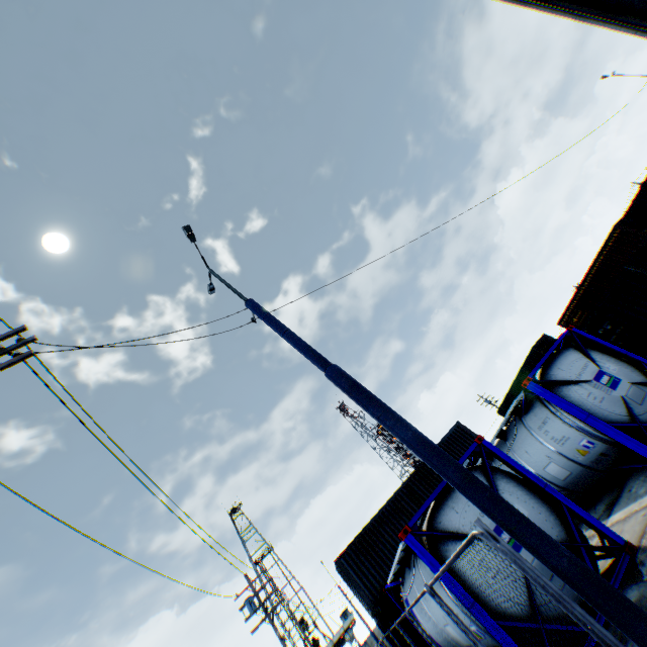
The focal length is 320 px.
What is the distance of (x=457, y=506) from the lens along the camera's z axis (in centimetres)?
671

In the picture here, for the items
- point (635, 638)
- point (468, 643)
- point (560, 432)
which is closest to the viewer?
point (635, 638)

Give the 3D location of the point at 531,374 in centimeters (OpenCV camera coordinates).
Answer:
(562, 138, 876)

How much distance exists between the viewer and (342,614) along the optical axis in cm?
5231

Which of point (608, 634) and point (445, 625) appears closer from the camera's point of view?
point (608, 634)

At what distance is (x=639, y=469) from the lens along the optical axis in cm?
805

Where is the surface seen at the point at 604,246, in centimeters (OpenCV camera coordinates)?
(2588, -713, 2984)

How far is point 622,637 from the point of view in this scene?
462cm

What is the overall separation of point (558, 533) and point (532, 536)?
3.82 m

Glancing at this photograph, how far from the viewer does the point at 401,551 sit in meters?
8.30

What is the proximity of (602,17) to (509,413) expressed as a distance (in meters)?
9.53

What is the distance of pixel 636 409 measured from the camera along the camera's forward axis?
25.8 ft

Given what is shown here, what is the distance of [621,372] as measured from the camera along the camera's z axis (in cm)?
860

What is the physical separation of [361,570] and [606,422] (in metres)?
15.5

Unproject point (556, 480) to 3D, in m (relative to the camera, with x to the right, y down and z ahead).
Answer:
(6.94, 4.68, 9.64)

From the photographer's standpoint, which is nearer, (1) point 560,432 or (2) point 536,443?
(1) point 560,432

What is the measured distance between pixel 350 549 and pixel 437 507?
14.5m

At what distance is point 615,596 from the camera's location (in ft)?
10.5

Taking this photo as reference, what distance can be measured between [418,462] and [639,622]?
7092 cm

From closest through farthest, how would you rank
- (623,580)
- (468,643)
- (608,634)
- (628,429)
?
(608,634)
(623,580)
(468,643)
(628,429)

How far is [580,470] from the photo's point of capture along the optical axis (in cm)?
886

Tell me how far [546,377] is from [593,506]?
413 cm

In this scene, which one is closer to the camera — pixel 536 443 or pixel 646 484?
pixel 646 484
